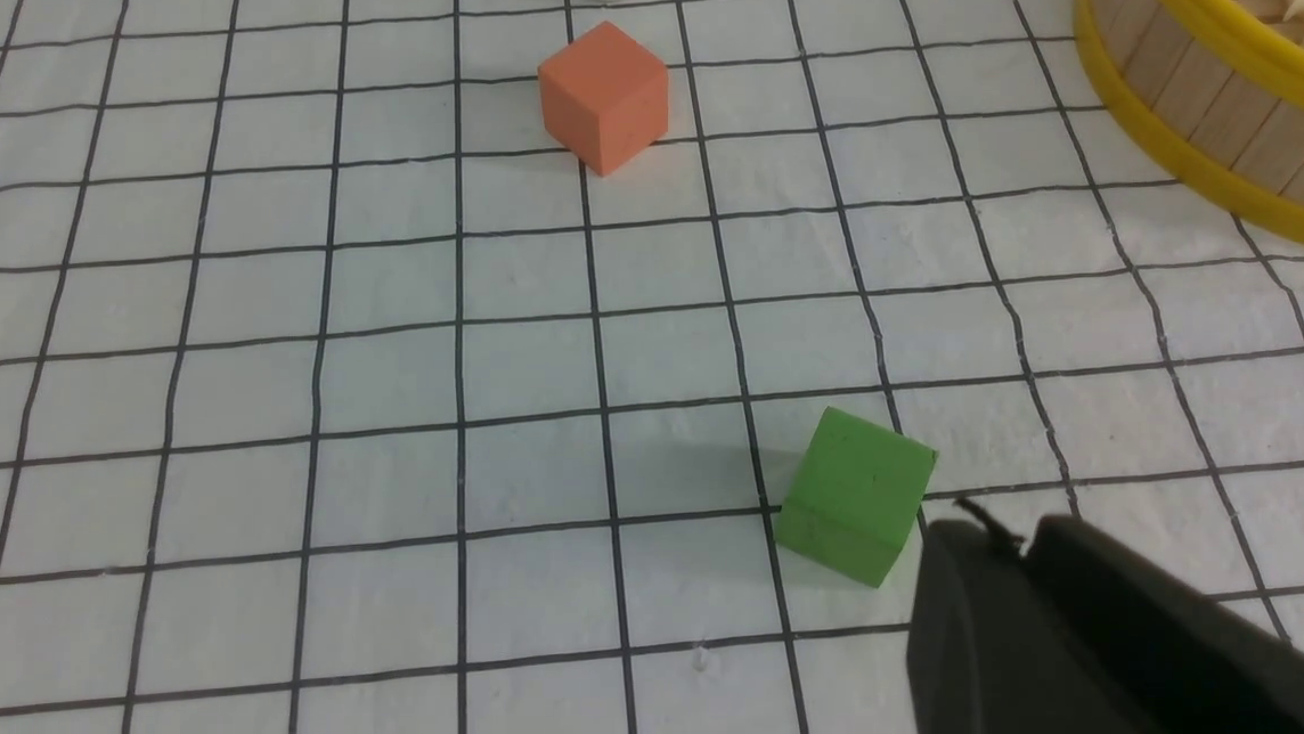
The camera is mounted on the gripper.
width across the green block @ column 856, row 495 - 0.03 meters
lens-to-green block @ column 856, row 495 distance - 0.29 meters
